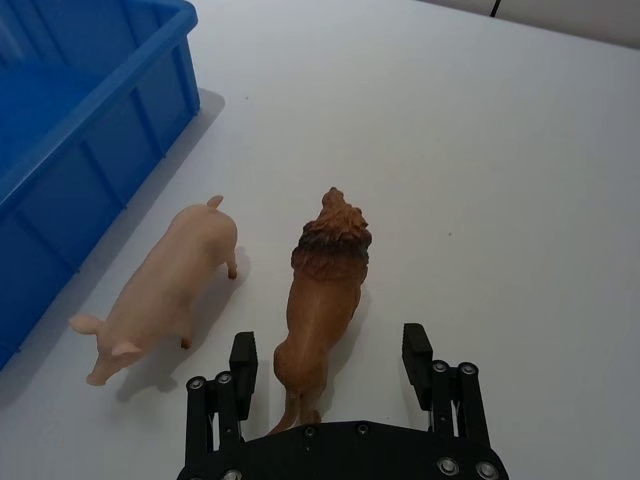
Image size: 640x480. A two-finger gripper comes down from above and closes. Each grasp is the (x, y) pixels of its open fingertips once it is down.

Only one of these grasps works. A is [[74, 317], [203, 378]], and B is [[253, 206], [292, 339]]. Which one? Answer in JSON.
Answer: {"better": "A", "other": "slips"}

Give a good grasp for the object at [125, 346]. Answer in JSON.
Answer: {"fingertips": [[128, 259], [241, 331]]}

